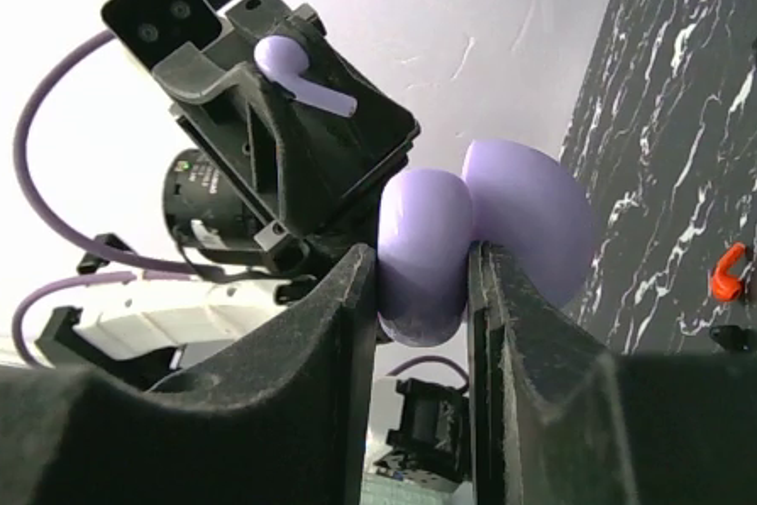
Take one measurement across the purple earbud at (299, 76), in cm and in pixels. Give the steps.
Physical size: about 3.1 cm
Edge pixels: (261, 40), (340, 116)
Apparent size = sqrt((340 - 261)^2 + (116 - 40)^2) = 110 px
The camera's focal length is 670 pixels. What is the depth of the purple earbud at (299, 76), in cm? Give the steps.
Distance = focal length * physical size / apparent size = 670 * 3.1 / 110 = 18.9 cm
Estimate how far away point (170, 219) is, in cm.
35.7
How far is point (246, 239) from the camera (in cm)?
35.8
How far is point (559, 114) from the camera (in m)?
0.830
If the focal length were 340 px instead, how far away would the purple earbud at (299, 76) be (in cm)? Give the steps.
Distance = focal length * physical size / apparent size = 340 * 3.1 / 110 = 9.6 cm
